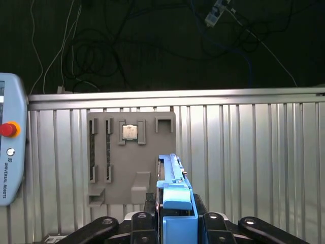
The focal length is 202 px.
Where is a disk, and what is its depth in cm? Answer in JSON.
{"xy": [174, 195], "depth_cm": 12.3}
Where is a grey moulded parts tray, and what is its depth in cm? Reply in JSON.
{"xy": [152, 153], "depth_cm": 47.4}
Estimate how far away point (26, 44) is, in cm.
130.8
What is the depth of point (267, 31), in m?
1.320
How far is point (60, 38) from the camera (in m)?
1.308
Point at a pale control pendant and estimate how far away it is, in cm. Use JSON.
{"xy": [10, 167], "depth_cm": 44.0}
